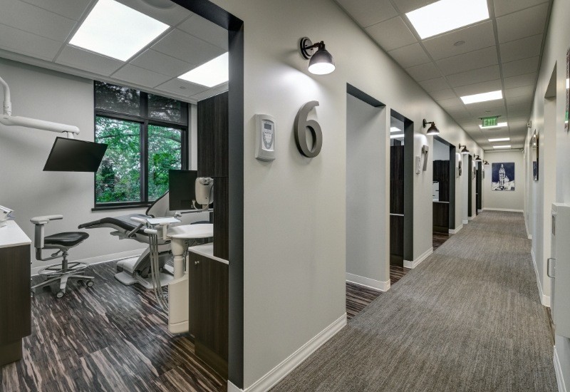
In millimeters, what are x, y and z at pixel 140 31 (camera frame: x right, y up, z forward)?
(-1463, 1665, 2842)

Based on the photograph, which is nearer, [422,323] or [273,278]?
[273,278]

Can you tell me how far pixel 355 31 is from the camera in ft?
9.02

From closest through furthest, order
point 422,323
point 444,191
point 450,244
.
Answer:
1. point 422,323
2. point 450,244
3. point 444,191

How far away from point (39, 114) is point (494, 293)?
20.7 ft

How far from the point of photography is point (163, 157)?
525 centimetres

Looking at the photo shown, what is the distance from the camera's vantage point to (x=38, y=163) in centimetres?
383

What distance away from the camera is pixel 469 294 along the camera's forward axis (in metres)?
3.37

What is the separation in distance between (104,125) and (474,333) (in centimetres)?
552

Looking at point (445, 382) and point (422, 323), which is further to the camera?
point (422, 323)

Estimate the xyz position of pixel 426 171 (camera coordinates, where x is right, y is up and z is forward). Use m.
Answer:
(2.42, 0.42, 4.80)

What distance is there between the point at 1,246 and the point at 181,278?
4.14ft

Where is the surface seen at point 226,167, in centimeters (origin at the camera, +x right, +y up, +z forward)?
(-38, 19, 181)

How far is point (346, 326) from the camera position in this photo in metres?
2.61

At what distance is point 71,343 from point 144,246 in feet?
9.33

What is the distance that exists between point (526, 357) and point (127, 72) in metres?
5.18

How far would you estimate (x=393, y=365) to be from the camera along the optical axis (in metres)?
2.04

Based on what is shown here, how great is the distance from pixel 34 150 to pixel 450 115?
7.83 meters

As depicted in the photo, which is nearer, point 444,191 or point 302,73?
point 302,73

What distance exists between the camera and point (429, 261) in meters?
4.70

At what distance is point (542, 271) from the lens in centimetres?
322

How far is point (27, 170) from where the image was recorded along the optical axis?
147 inches

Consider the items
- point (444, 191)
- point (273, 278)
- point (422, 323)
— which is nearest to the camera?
point (273, 278)
